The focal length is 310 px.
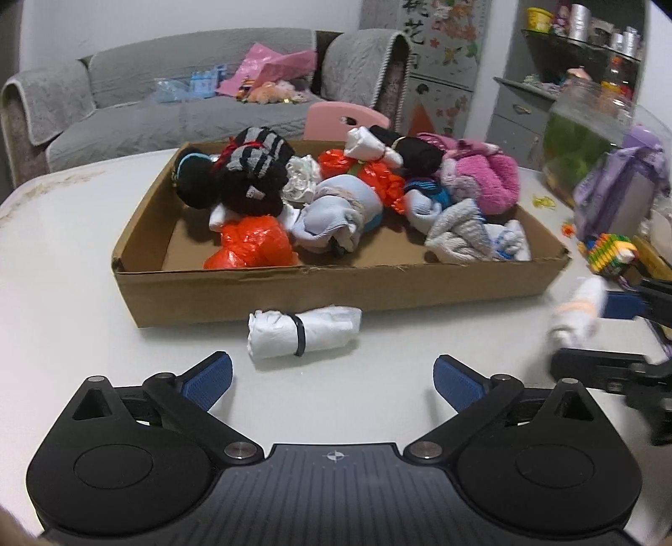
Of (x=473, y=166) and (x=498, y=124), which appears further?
(x=498, y=124)

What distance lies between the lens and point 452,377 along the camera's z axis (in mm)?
123

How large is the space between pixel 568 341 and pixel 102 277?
299 millimetres

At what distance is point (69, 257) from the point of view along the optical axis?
0.674ft

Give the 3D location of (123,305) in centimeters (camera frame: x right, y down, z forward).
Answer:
(-14.4, 1.2, 18.0)

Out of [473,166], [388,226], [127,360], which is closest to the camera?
[127,360]

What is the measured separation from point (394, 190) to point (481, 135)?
136.7 cm

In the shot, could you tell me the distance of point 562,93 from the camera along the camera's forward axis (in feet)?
1.322

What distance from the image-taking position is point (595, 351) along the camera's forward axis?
0.103 metres

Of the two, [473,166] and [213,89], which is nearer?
[473,166]

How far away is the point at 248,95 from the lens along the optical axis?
1028 mm

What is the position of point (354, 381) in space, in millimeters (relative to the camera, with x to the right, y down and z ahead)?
(10, 50, 164)

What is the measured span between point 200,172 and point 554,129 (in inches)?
23.80

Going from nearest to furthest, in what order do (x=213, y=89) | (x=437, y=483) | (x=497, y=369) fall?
1. (x=437, y=483)
2. (x=497, y=369)
3. (x=213, y=89)

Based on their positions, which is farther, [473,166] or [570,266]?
[570,266]

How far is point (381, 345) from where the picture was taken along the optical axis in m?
0.184

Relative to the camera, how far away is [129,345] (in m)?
0.158

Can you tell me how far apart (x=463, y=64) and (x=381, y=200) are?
1418mm

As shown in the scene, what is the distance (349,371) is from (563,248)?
0.203 meters

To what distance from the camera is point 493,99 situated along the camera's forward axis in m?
1.137

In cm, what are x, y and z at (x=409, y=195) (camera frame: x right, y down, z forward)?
(6.2, -7.7, 25.5)

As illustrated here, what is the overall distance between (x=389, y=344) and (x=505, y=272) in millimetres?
93

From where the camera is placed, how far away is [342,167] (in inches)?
10.26
